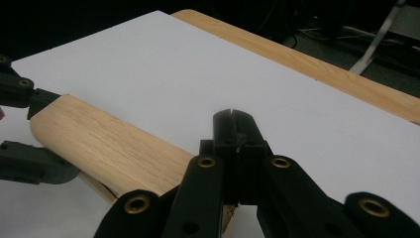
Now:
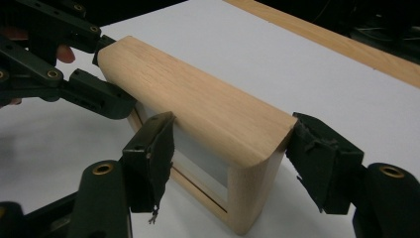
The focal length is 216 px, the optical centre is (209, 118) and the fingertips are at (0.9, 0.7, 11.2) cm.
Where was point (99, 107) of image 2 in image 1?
[38, 179]
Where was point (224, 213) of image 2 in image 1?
out of view
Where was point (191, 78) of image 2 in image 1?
[139, 145]
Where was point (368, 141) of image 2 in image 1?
[307, 156]
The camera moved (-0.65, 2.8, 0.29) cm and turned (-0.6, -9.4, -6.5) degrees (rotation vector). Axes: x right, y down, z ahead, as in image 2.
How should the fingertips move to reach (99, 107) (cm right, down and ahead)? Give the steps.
Same point in image 1: (38, 179)
Lens distortion: small
Without the rotation = (38, 179) rotated by (0.6, 9.4, 6.5) degrees = (85, 155)
Disparity in y = 155 - 107 = 48 px
Pixels from centre = 155 - 118 = 37 px
Depth = (focal length · move down - pixels from centre · move ahead) / disparity = (216 · 2.8 - 37 · 0.29) / 48 = (604.8 - 10.73) / 48 = 594.07 / 48 = 12.4 cm
Right of the camera = (x - centre x) · depth / focal length = (99 - 209) · 12.4 / 216 = -6.3 cm
Down from the camera = (y - centre y) · depth / focal length = (107 - 118) · 12.4 / 216 = -0.6 cm
Offset = (right, down, depth) - fingertips = (-6.3, -0.6, 12.4) - (0.9, 0.7, 11.2) = (-7.2, -1.3, 1.2) cm
Would closing now pinch that exact spot? no
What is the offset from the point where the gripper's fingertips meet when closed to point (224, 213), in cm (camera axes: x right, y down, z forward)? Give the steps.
Same point in image 1: out of view, so can't triangulate
Depth ≈ 16.1 cm
Right of the camera = (x - centre x) · depth / focal length = (224 - 209) · 16.1 / 216 = 1.1 cm
Down from the camera = (y - centre y) · depth / focal length = (213 - 118) · 16.1 / 216 = 7.1 cm
Offset = (right, down, depth) - fingertips = (1.1, 7.1, 16.1) - (0.9, 0.7, 11.2) = (0.2, 6.4, 4.9) cm
Would closing now pinch that exact spot? no
